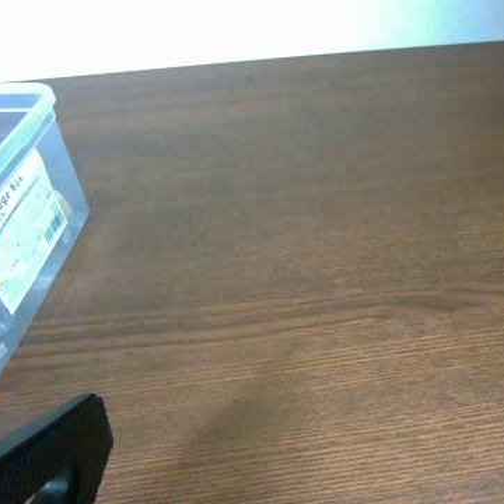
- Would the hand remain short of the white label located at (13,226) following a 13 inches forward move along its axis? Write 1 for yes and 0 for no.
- 0
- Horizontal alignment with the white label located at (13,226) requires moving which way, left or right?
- Hmm, left.
